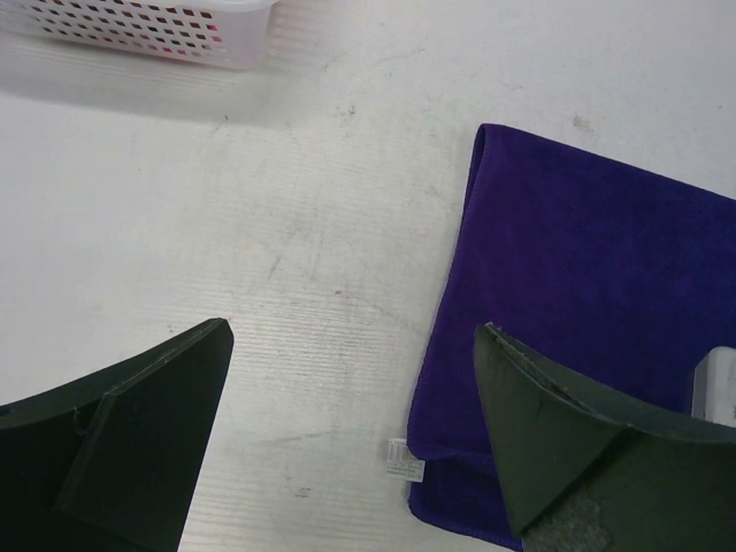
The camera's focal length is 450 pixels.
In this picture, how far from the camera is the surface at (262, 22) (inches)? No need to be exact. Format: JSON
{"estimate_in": 11}
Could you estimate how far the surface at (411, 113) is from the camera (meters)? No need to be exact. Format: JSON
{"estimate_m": 0.36}
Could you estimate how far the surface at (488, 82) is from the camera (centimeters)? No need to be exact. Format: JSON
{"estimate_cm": 38}
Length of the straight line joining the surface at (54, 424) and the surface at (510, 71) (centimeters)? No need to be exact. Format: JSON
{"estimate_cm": 41}
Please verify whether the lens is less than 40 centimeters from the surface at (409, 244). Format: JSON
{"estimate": true}
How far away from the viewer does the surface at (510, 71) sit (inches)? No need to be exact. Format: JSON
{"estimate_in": 15}
